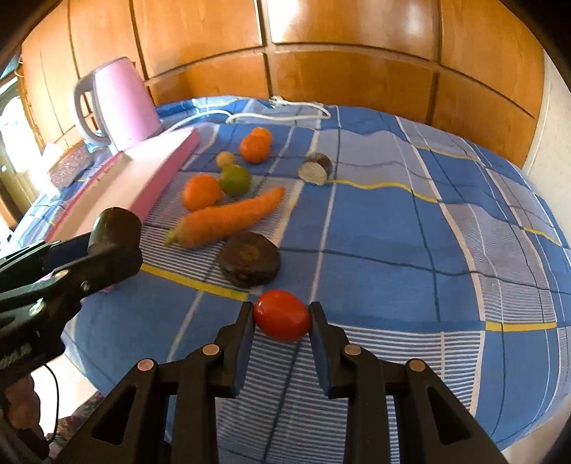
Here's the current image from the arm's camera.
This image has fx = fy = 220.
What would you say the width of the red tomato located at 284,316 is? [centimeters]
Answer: 3.0 cm
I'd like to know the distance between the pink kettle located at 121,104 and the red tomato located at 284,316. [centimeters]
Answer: 51.5 cm
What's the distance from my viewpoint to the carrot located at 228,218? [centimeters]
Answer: 17.5 cm
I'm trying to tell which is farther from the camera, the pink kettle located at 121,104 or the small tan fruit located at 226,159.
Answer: the pink kettle
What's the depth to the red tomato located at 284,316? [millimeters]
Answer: 102 mm
